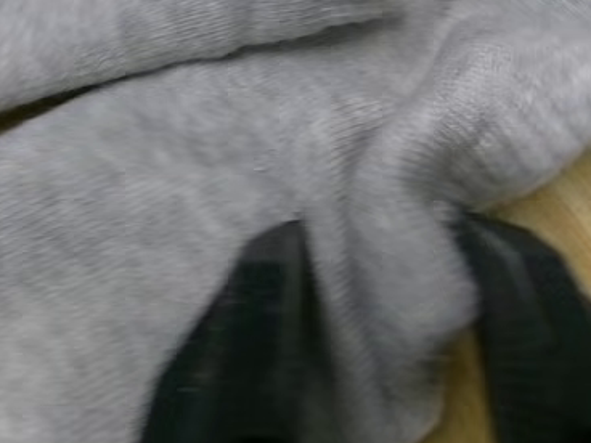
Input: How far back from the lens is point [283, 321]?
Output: 0.076 metres
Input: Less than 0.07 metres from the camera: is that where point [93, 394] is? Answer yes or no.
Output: No
